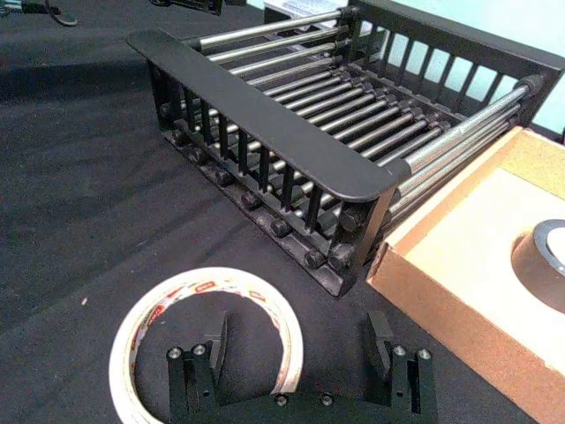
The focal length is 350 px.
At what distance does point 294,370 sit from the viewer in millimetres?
163

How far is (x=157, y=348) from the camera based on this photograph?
178mm

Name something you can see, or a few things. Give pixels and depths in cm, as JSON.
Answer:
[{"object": "white tape", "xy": [154, 322], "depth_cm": 18.8}, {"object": "black box", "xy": [265, 124], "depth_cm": 17.2}]

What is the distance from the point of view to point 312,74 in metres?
0.395

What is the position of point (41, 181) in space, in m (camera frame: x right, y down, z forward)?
(-0.182, -0.027, 0.258)

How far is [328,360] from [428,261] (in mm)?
100

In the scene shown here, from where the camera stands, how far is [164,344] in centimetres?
18.0

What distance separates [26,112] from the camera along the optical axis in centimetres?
32.1

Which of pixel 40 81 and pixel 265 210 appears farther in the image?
pixel 40 81

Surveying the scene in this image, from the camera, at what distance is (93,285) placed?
20.0 cm

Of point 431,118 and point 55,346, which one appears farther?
point 431,118

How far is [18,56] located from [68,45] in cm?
5.7

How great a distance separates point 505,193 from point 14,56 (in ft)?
1.762

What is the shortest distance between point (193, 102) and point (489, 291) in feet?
0.867

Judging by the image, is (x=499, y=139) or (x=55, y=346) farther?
(x=499, y=139)

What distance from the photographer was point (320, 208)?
0.250 m

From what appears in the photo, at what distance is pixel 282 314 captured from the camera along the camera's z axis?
184mm

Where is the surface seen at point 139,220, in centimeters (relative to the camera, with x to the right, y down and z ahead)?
(-9.9, 0.2, 23.8)
